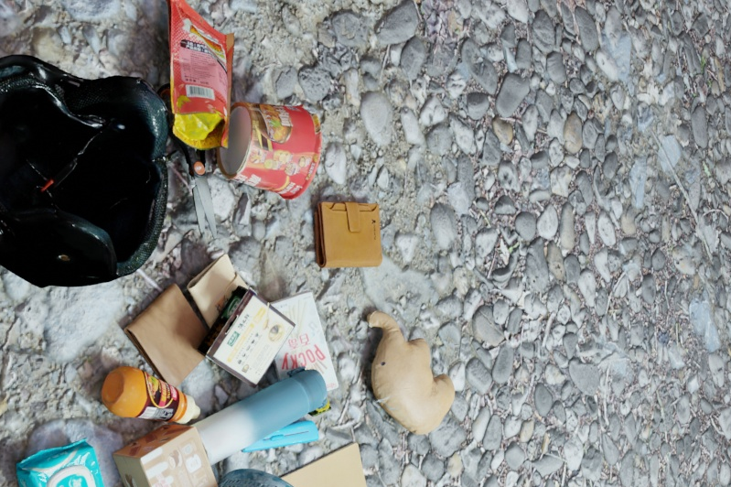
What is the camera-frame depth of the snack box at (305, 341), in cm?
127.4
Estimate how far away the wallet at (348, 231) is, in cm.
136.6
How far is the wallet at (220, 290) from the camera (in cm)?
119.9
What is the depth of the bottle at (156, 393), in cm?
112.4
